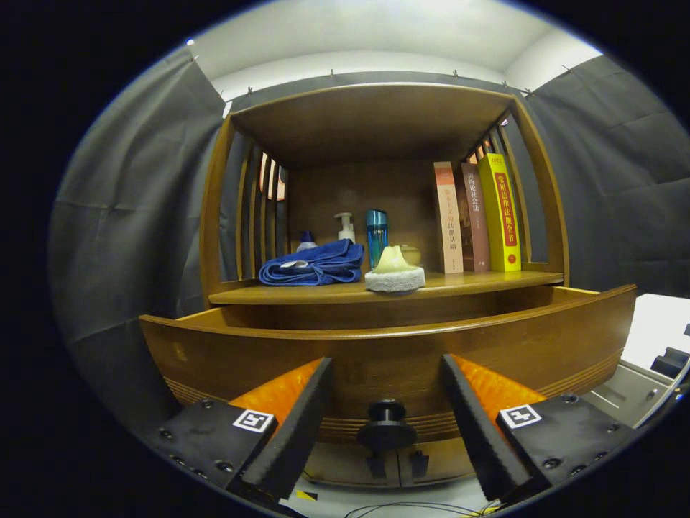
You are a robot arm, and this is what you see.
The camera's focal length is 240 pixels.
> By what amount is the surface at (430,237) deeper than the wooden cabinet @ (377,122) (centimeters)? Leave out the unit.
19.8
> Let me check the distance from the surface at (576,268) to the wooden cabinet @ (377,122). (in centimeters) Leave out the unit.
120.2
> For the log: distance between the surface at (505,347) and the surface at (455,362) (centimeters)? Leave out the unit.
4.9
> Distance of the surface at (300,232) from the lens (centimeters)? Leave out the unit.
71.6
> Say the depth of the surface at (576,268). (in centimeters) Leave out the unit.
75.6
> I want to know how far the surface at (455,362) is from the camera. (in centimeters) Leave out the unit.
12.2
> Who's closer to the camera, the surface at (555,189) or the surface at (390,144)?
surface at (555,189)
